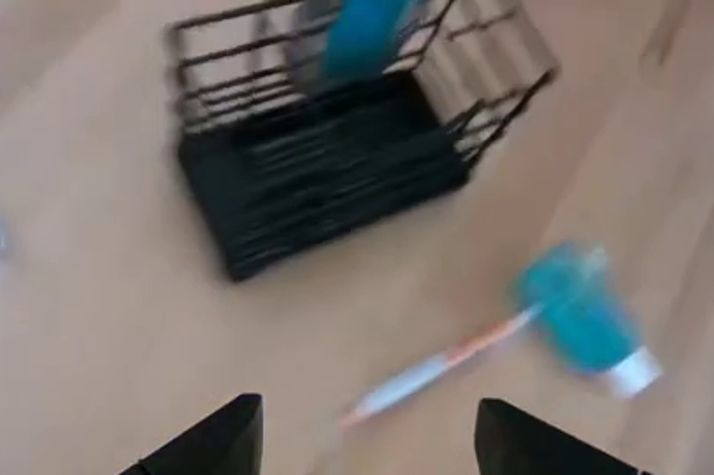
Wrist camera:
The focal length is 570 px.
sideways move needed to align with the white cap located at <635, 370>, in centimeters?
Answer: Right: 17.0 centimeters.
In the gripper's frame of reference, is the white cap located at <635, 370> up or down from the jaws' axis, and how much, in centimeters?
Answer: Down: 8.0 centimeters.
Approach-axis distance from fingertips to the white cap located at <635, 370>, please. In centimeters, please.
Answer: About 19.4 centimeters.
